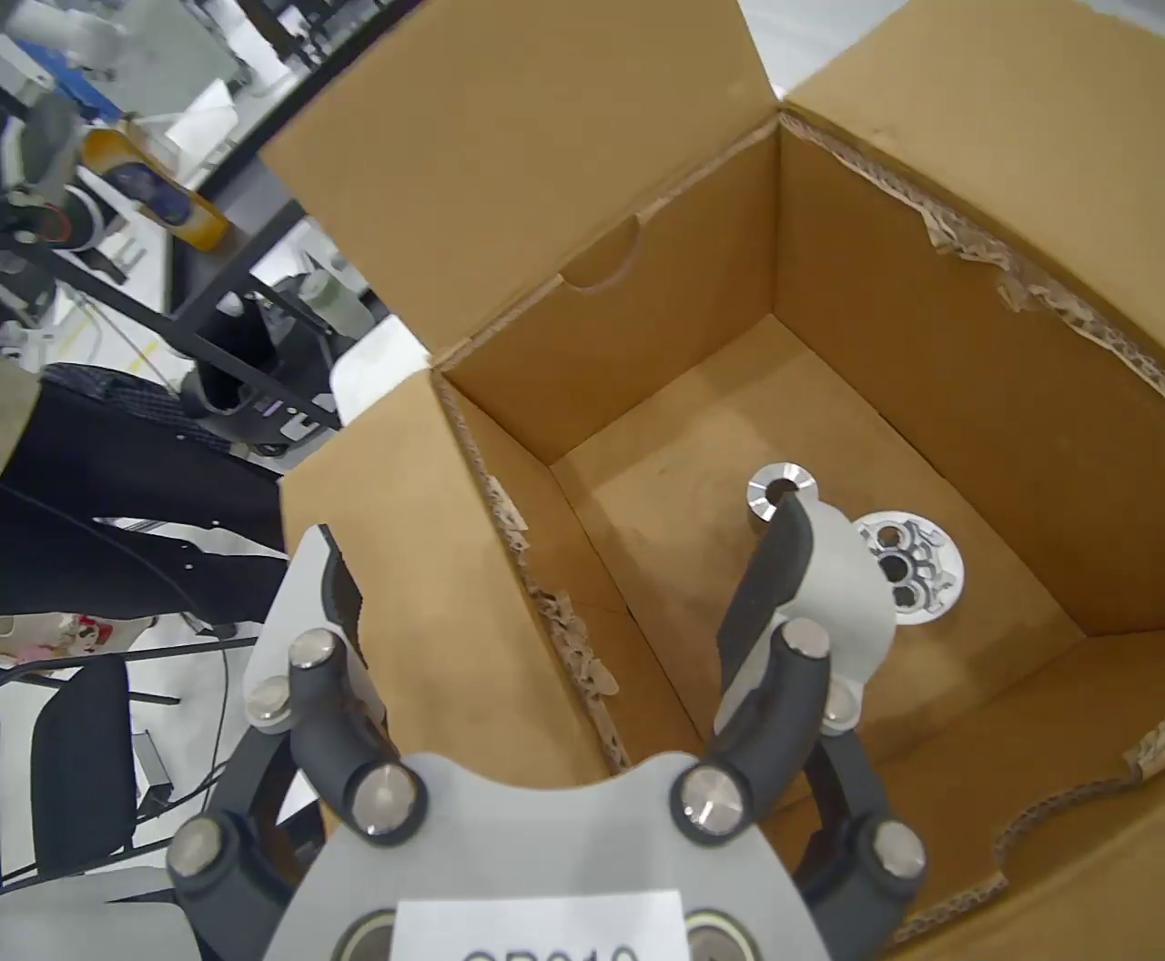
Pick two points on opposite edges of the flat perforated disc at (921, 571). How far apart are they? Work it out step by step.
True size ≈ 5.4 cm
Edges: (894, 510), (941, 616)
Apparent size = √((941 − 894)² + (616 − 510)²) = 116 px
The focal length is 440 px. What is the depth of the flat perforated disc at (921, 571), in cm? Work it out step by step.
Depth = focal length × true size / apparent size = 440 × 5.4 / 116 = 20.5 cm
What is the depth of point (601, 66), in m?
0.195
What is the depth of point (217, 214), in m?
0.554
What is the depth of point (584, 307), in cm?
25.9
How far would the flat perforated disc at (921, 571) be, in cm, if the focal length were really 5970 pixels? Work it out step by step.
Depth = focal length × true size / apparent size = 5970 × 5.4 / 116 = 277.9 cm
